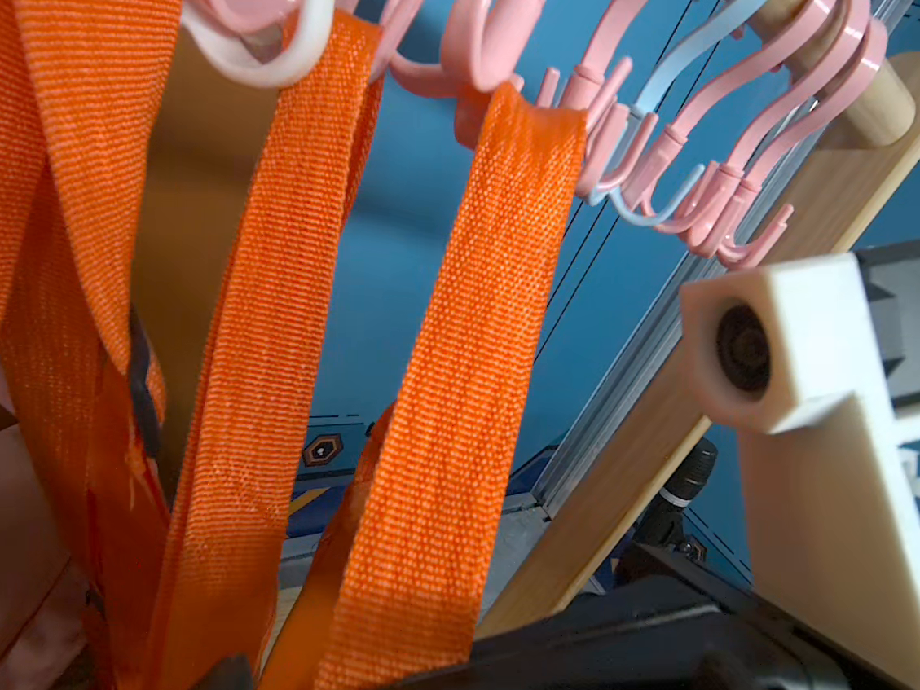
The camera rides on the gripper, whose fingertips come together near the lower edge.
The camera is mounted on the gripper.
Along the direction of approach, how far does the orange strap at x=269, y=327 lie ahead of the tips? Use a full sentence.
The fingertips would draw level with the orange strap at x=269, y=327 after a forward move of 0.066 metres.
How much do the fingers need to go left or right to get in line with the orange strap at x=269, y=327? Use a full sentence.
The off-center distance of the orange strap at x=269, y=327 from the gripper centerline is 0.053 metres left.
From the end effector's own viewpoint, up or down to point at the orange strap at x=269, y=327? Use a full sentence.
Seen from the hand camera, aiming at the orange strap at x=269, y=327 calls for a shift up.
